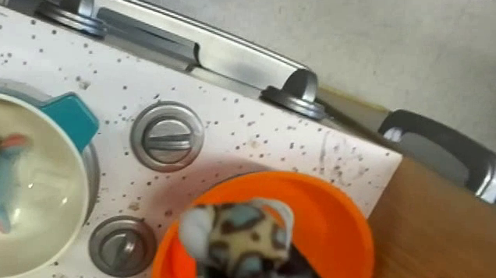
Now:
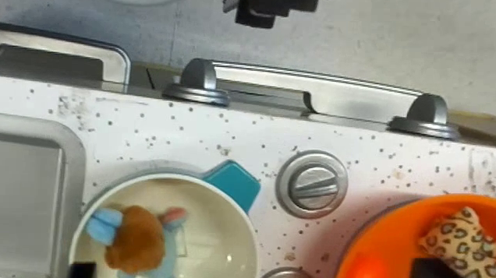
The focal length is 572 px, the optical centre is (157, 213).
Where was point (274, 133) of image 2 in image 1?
[138, 76]
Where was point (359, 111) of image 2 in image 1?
[244, 75]
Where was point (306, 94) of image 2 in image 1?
[196, 46]
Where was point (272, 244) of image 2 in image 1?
[118, 191]
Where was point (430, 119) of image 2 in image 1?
[300, 95]
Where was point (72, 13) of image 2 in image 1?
out of view
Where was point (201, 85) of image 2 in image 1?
[75, 9]
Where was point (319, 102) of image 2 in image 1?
[206, 56]
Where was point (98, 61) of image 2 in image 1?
out of view
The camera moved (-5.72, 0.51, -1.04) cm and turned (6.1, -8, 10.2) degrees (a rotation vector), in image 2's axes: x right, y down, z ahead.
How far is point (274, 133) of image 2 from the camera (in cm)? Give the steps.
In image 1: (138, 76)
Lens distortion: small
With the camera's turn undone = (138, 76) rotated by (-6.1, 8, -10.2) degrees = (199, 137)
Shift in x = 199 - 274 = -75 px
Pixels from centre = 199 - 157 = 42 px
Depth = (focal length * move right - pixels from centre * move ahead) / shift = (572 * (-5.72) - 42 * (-1.04)) / (-75) = (-3271.84 - (-43.68)) / (-75) = -3228.16 / (-75) = 43.0 cm
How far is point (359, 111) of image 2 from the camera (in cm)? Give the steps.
In image 1: (244, 75)
Lens distortion: small
With the camera's turn undone = (244, 75) rotated by (-6.1, 8, -10.2) degrees = (304, 115)
Shift in x = 304 - 359 = -55 px
Pixels from centre = 304 - 157 = 147 px
Depth = (focal length * move right - pixels from centre * move ahead) / shift = (572 * (-5.72) - 147 * (-1.04)) / (-55) = (-3271.84 - (-152.88)) / (-55) = -3118.96 / (-55) = 56.7 cm
